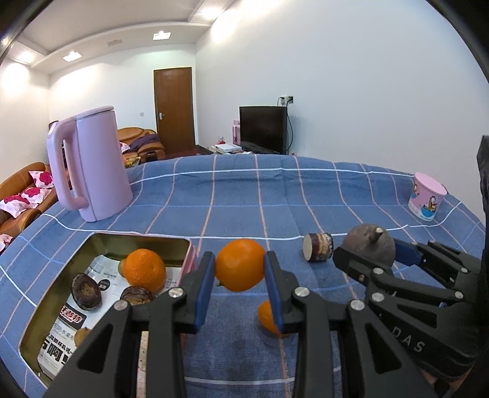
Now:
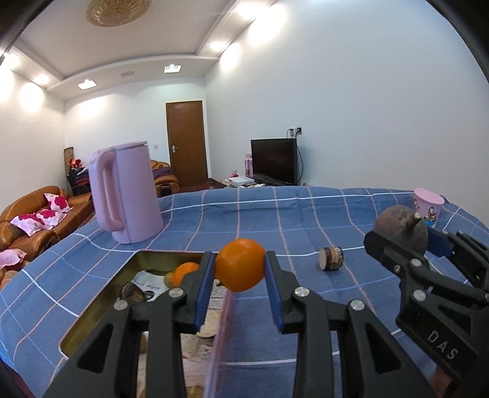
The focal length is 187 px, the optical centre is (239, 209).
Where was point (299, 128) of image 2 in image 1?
[290, 96]
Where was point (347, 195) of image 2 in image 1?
[340, 169]
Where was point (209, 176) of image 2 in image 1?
[197, 143]
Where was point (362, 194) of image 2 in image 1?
[356, 170]
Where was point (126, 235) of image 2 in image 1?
[91, 212]
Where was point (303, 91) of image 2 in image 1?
[298, 61]
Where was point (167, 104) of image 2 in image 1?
[155, 71]
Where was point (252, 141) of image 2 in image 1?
[241, 108]
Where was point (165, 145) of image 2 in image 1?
[151, 112]
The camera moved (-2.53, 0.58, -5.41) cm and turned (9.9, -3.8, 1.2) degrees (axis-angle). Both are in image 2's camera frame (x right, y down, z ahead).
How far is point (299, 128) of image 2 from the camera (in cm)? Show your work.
Same point in image 1: (290, 96)
Lens distortion: too large to triangulate
Estimated depth ≈ 159.2 cm
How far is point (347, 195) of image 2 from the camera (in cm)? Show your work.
Same point in image 1: (340, 169)
Lens distortion: too large to triangulate
Estimated depth ≈ 41.5 cm
